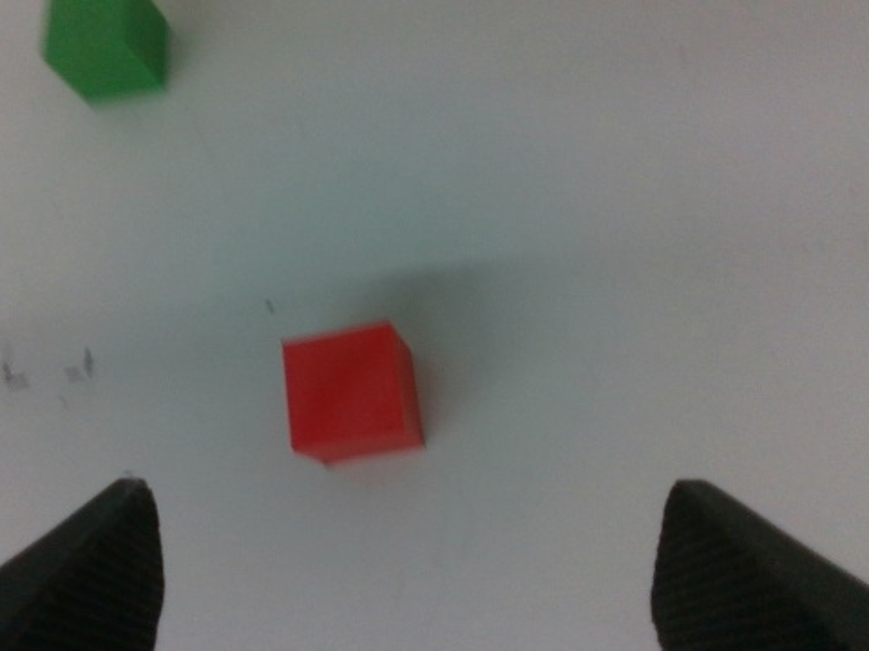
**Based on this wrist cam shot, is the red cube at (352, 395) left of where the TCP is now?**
Yes

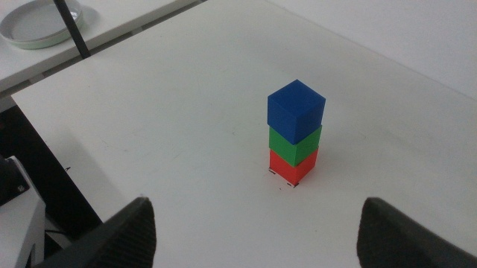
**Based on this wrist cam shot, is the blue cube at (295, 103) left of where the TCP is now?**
No

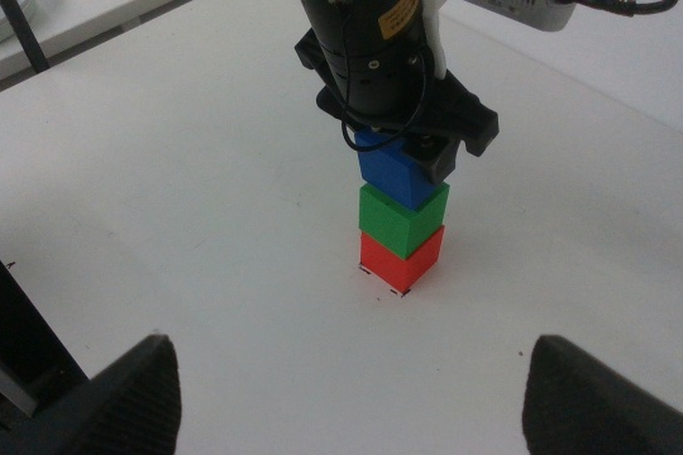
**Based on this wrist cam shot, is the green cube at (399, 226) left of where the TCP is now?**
No

